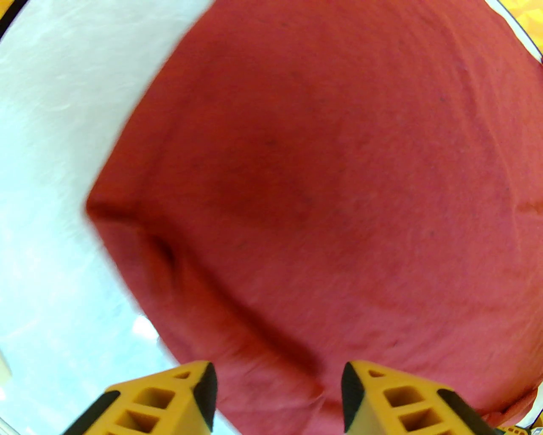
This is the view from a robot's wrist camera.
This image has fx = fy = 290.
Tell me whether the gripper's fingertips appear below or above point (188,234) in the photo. Below.
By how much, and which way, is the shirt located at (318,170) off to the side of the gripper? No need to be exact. 0.03 m right.
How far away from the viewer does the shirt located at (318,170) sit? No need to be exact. 0.14 m.
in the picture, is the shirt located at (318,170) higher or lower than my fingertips Higher.
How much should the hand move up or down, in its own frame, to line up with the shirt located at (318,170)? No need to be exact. 0.04 m up.
